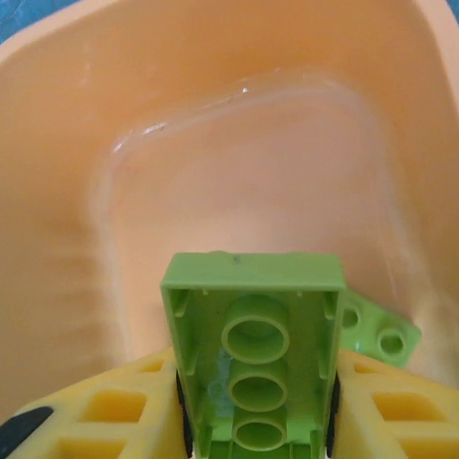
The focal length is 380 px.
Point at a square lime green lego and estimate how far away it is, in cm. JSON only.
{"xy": [255, 319], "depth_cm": 6.7}
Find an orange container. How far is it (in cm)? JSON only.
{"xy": [133, 133], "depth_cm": 16.6}
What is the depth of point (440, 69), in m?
0.087
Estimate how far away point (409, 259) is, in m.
0.135
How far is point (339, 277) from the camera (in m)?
0.066
